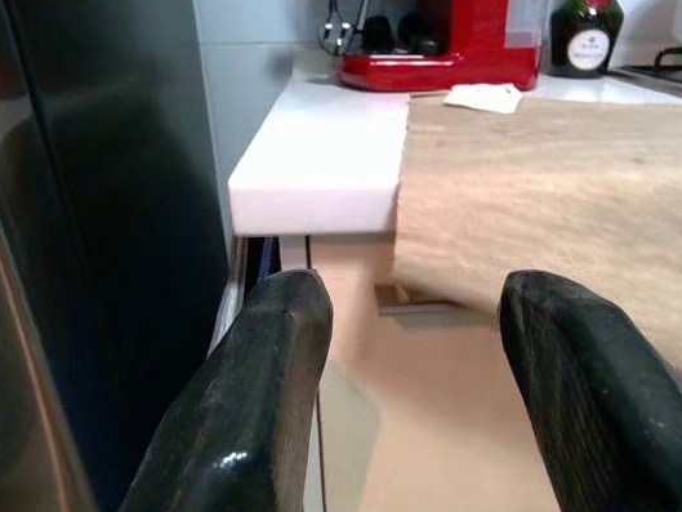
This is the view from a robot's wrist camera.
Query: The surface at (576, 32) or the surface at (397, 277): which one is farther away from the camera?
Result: surface at (576, 32)
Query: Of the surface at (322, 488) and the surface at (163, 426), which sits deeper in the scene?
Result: surface at (322, 488)
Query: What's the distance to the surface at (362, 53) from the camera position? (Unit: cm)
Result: 63.4
